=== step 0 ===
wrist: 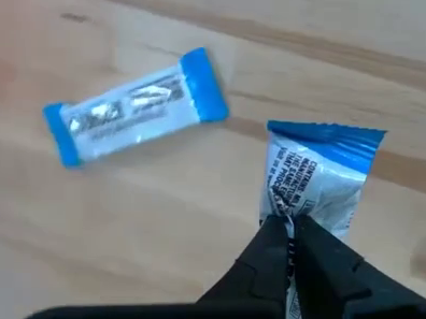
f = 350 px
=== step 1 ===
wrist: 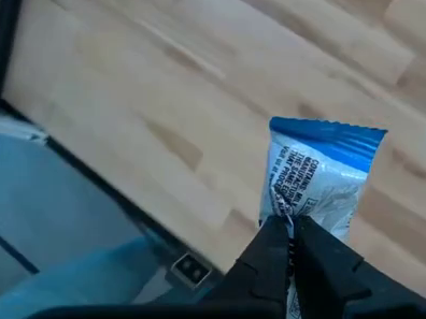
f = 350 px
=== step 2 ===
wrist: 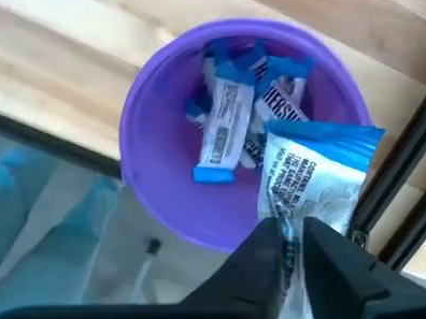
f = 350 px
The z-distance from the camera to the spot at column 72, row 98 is thirty-four centimetres.
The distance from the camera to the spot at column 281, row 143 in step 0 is ten centimetres.
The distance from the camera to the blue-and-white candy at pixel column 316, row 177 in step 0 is ten centimetres.
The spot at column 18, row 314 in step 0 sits twenty-five centimetres from the camera.
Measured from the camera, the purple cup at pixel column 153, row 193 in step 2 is twenty-four centimetres away.
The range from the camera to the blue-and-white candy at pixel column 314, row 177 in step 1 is ten centimetres.
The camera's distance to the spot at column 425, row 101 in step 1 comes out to thirty-three centimetres.
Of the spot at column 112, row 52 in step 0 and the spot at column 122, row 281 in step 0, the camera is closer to the spot at column 112, row 52 in step 0.
